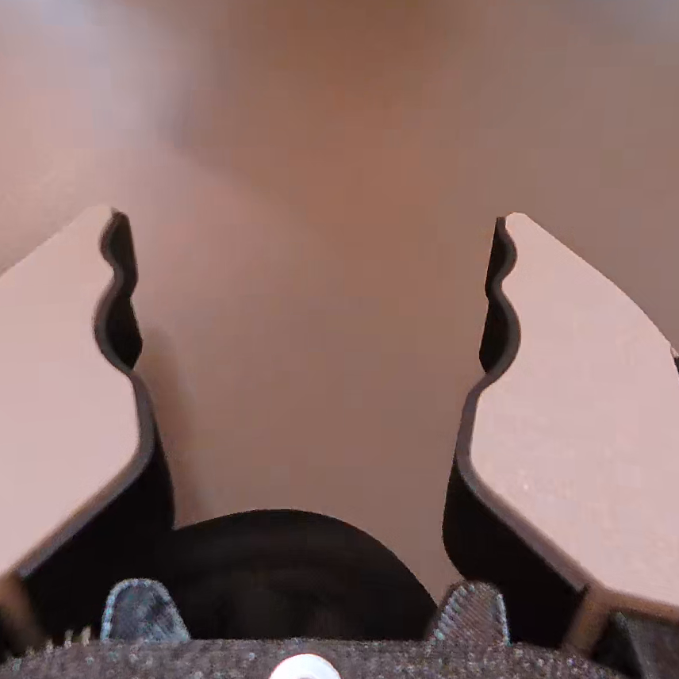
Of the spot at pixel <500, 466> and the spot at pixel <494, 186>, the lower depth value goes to the spot at pixel <500, 466>.
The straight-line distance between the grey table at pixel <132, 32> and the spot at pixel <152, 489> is 6 inches.
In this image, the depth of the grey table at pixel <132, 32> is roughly 7 inches.
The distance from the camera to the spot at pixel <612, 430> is 3 inches.
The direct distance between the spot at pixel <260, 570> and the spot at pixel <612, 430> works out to 3 inches.
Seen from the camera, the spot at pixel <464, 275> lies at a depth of 7 inches.
